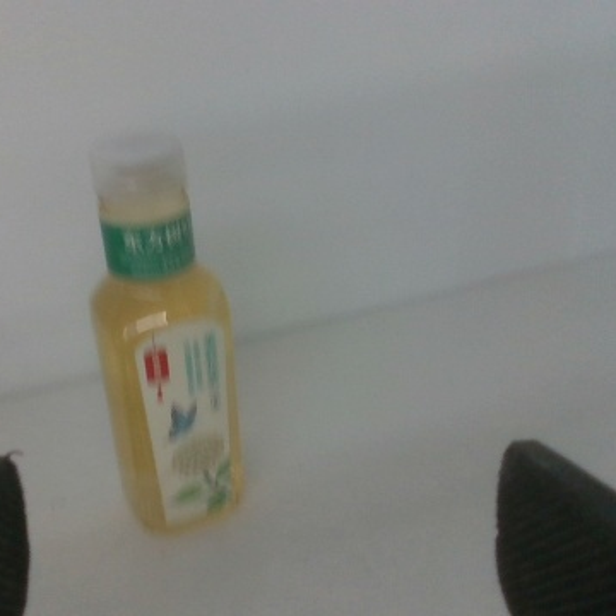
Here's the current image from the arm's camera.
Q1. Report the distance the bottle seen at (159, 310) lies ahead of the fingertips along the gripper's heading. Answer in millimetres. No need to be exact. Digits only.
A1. 229

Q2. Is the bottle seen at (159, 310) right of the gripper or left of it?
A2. left

